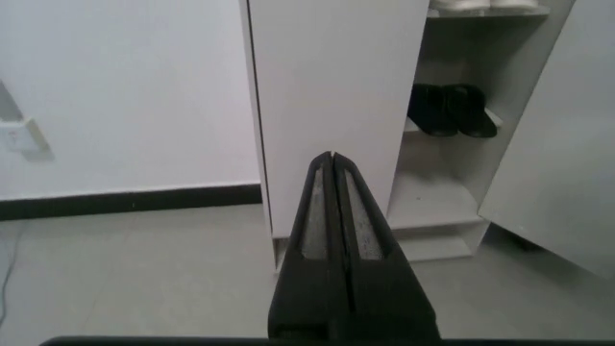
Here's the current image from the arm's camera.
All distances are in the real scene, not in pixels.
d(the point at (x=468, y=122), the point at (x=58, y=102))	35.3 inches.
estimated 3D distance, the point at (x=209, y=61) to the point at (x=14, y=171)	24.0 inches.
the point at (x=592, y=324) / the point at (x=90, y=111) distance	48.4 inches.
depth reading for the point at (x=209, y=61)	27.5 inches.
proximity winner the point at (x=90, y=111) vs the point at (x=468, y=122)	The point at (x=468, y=122).
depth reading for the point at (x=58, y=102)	28.2 inches.
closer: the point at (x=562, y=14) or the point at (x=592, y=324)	The point at (x=562, y=14).
